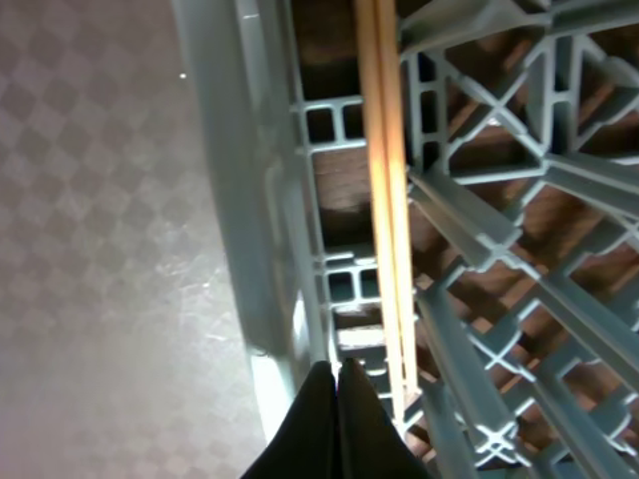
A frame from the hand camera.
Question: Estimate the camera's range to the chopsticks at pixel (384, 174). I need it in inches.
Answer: ~6.4 in

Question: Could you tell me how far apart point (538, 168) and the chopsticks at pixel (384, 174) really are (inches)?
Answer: ~2.4 in

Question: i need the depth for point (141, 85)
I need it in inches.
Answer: ~6.8 in

